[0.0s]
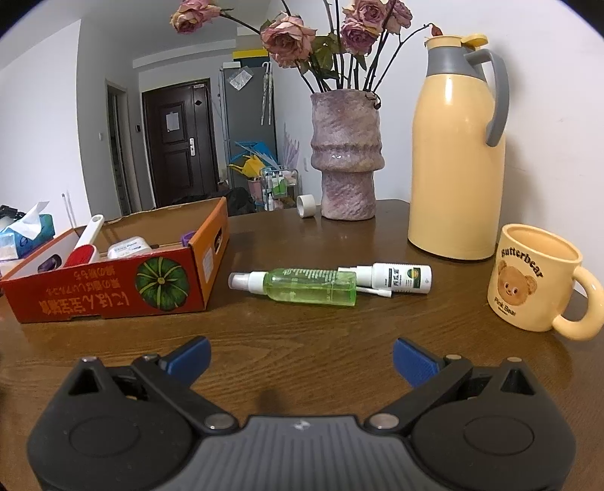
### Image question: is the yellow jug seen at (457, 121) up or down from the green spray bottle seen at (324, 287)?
Up.

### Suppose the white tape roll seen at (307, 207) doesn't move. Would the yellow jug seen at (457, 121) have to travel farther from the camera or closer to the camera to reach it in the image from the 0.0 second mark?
Farther.

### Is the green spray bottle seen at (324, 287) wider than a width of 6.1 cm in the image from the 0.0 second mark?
No.

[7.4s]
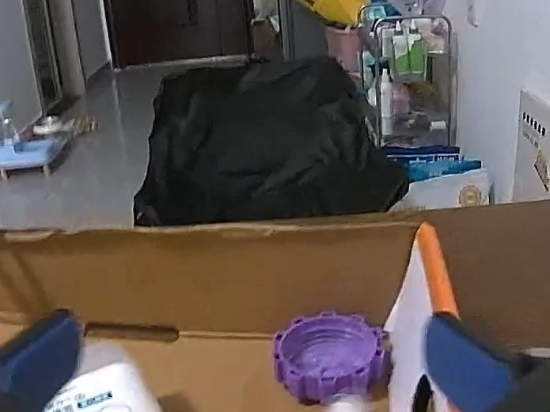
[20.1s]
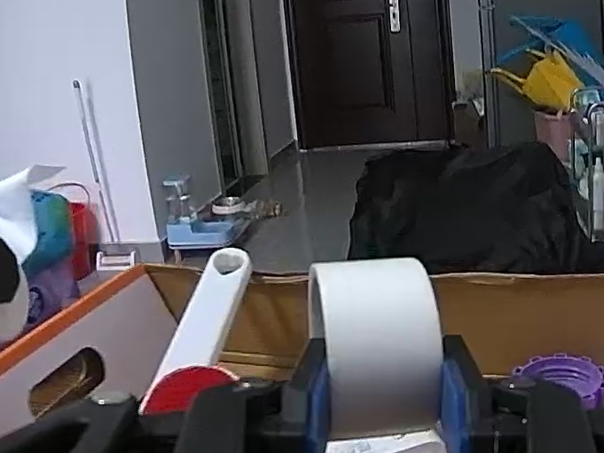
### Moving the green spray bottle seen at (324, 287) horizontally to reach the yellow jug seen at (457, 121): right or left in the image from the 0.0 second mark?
Right.

